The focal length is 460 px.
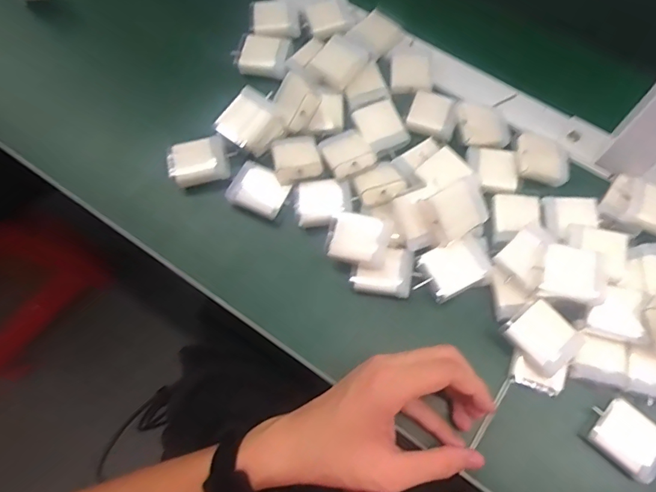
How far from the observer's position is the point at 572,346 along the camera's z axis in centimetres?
33.0

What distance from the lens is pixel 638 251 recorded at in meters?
0.370

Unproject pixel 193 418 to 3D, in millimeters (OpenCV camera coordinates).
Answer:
(-154, 202, 561)

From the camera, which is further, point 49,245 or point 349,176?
point 49,245

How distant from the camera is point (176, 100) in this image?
110.5cm

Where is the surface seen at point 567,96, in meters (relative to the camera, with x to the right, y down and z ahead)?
(0.550, -0.342, 0.990)

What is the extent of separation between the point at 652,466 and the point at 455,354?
16.9cm

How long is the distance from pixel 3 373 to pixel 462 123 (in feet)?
4.153

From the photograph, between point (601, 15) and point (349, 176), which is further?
point (601, 15)

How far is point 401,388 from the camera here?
0.998ft

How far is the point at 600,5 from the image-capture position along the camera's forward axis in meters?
0.863

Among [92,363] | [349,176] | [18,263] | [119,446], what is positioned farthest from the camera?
[92,363]

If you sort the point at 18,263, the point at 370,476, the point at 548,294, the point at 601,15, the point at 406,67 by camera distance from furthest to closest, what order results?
the point at 18,263 → the point at 601,15 → the point at 406,67 → the point at 548,294 → the point at 370,476

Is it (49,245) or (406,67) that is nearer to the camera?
(406,67)

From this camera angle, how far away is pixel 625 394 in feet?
1.130

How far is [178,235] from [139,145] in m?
0.843

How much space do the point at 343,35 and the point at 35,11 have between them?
432mm

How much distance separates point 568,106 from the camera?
99.3 centimetres

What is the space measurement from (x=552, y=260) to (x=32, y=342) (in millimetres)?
1253

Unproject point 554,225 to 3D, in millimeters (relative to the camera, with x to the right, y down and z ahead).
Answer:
(200, -18, 383)

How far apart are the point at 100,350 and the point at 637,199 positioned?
4.219 ft

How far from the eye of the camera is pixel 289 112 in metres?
0.439

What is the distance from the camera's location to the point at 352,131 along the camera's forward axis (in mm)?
441
